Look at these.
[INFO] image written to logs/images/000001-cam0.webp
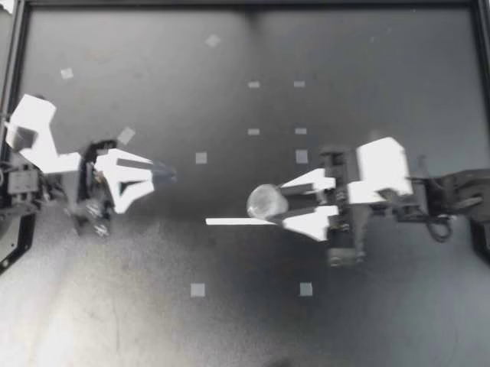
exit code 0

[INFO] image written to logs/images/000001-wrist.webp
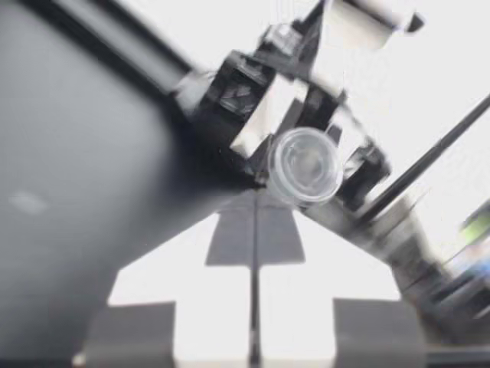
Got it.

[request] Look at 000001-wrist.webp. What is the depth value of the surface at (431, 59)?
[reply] 899 millimeters.
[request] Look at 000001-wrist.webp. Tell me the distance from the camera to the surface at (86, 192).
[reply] 432 millimeters.
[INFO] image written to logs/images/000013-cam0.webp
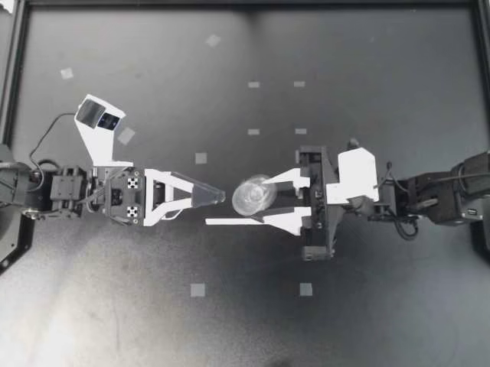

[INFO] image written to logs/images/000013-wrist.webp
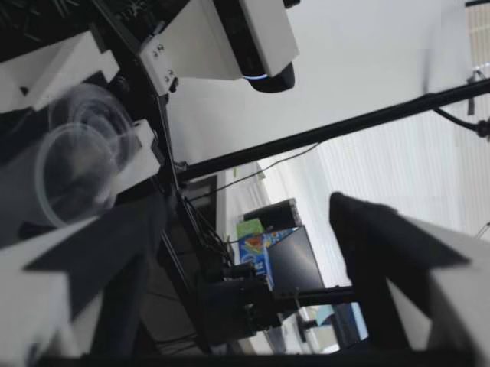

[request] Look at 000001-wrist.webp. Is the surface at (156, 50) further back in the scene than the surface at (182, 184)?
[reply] Yes.
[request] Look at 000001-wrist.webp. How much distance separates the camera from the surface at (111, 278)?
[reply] 382 millimeters.
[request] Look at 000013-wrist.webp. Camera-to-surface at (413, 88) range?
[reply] 945 millimeters.
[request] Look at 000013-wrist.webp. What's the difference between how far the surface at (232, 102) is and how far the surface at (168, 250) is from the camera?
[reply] 188 millimeters.
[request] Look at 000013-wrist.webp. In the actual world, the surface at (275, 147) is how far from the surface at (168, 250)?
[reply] 250 millimeters.
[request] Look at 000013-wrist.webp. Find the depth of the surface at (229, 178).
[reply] 1408 millimeters.
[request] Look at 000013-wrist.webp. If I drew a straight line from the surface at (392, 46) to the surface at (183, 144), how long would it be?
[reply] 425 millimeters.
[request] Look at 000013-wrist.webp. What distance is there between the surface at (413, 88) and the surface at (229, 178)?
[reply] 626 millimeters.
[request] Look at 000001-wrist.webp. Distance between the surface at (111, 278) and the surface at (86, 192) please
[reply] 91 millimeters.
